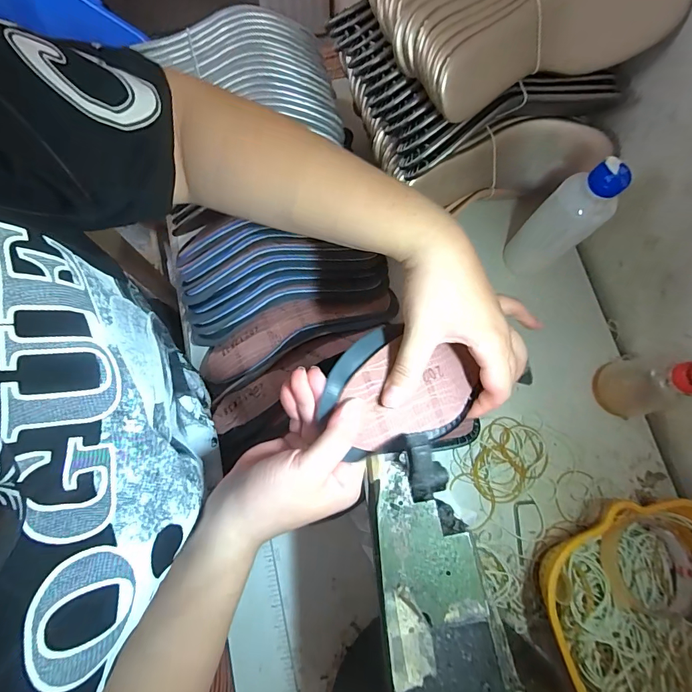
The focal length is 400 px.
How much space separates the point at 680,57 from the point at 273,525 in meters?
0.516

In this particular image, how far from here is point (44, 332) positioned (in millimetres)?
192

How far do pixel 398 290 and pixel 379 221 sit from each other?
24.1 centimetres

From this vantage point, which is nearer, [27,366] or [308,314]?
[27,366]

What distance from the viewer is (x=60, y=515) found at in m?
0.194

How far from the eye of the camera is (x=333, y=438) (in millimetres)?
270

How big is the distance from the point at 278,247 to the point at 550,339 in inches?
13.73

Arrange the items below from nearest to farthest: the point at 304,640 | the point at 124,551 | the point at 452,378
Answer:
the point at 124,551 < the point at 452,378 < the point at 304,640

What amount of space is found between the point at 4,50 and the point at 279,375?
0.316 meters

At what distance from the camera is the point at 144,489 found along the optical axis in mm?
240

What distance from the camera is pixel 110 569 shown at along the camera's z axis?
7.83 inches

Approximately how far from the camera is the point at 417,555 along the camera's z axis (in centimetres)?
27.5

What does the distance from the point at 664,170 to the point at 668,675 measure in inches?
18.35

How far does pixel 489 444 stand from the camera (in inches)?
18.39

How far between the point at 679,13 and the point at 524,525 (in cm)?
49.2

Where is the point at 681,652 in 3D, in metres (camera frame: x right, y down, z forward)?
(0.309, 0.284, 0.380)

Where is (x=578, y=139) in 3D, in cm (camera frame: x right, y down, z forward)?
(24.7, -22.0, 43.2)

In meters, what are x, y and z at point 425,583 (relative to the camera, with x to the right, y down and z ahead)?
(0.053, 0.161, 0.271)

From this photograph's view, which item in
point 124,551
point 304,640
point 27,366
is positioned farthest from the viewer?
point 304,640

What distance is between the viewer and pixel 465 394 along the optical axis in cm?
31.1

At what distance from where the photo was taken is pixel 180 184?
319 mm

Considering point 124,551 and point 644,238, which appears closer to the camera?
point 124,551

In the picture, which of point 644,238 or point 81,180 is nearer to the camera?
point 81,180
